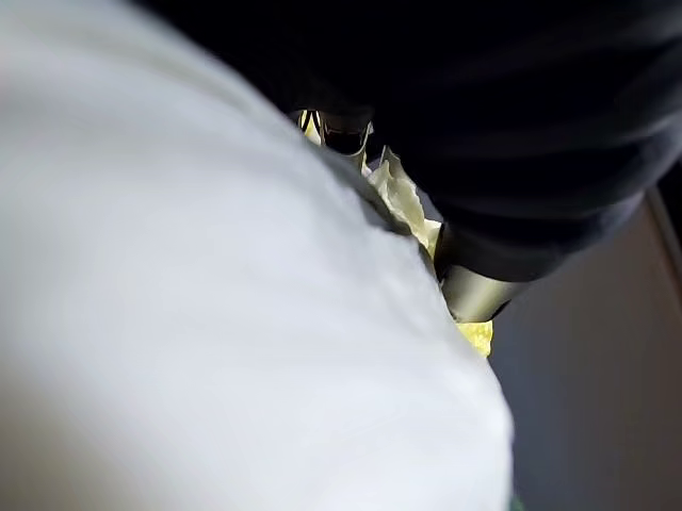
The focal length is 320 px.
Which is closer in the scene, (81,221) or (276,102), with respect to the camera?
(81,221)

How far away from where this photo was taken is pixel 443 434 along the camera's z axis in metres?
0.07

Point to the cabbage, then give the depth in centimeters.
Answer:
[214,320], 5.4 centimeters

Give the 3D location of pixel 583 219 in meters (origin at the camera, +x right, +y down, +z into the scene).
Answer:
(0.044, -0.009, 0.061)

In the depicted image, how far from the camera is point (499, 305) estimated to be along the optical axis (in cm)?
9.2

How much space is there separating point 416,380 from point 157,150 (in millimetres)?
66

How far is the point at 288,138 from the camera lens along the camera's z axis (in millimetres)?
71

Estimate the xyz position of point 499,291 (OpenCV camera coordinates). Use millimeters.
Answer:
(38, 6, 82)

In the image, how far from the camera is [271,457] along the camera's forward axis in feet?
0.18

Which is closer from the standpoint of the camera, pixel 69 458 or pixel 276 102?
pixel 69 458

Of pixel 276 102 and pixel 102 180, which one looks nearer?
pixel 102 180

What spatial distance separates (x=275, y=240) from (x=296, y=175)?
0.62 inches

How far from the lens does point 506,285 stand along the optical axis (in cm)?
8.0

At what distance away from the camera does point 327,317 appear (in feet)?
0.21

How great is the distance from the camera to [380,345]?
0.07m

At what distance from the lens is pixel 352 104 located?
67 mm

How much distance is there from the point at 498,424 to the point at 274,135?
0.08 meters

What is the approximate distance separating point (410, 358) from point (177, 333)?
4.6cm
